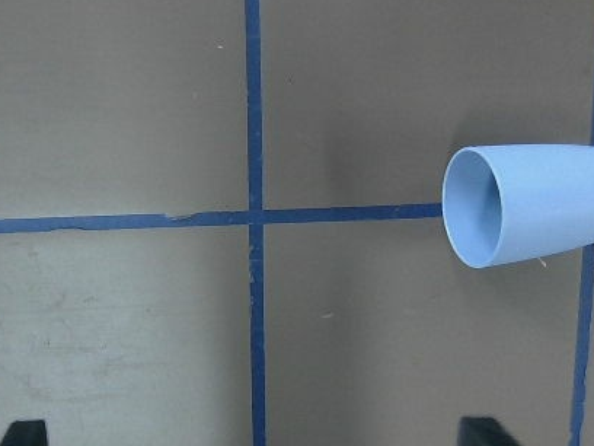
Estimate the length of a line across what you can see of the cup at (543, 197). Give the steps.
Physical size: about 7.1 cm
Edge pixels: (541, 144), (547, 255)
Size in pixels = sqrt((547 - 541)^2 + (255 - 144)^2) = 111 px
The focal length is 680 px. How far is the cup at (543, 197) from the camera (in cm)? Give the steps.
Distance from the camera = focal length * physical size / size in pixels = 680 * 7.1 / 111 = 43.5 cm
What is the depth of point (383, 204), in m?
0.479
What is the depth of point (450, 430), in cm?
50.9
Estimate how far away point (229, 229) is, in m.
0.479
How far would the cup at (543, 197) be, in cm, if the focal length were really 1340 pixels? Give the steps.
Distance from the camera = focal length * physical size / size in pixels = 1340 * 7.1 / 111 = 85.7 cm
